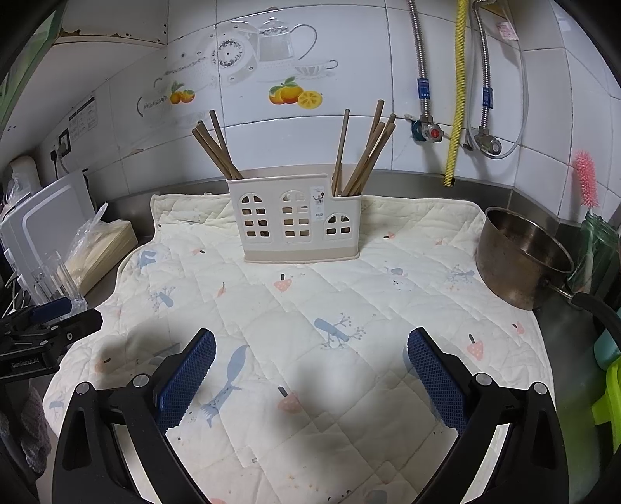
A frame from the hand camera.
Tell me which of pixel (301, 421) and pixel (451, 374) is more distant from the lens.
pixel (301, 421)

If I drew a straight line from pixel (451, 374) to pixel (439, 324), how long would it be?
22.6 cm

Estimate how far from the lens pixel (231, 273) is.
37.1 cm

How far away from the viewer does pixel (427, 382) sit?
7.9 cm

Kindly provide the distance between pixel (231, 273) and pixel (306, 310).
14.9 cm

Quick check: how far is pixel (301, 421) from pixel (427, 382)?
15.1 cm

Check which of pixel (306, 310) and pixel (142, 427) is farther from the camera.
pixel (306, 310)

